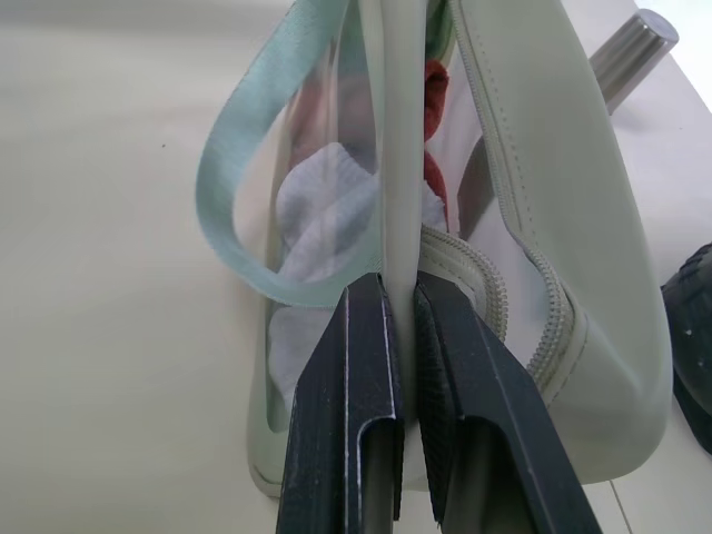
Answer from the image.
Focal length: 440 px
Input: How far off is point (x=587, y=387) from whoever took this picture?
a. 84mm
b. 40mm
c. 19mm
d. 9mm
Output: a
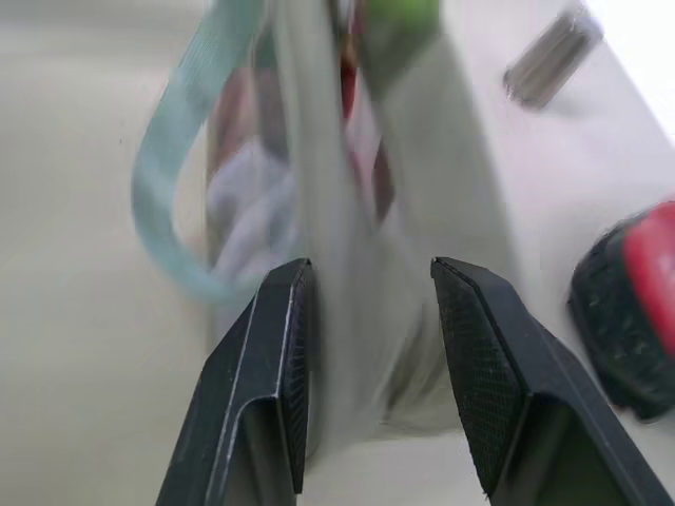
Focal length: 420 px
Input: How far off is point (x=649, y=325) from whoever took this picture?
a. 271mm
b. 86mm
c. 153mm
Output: a
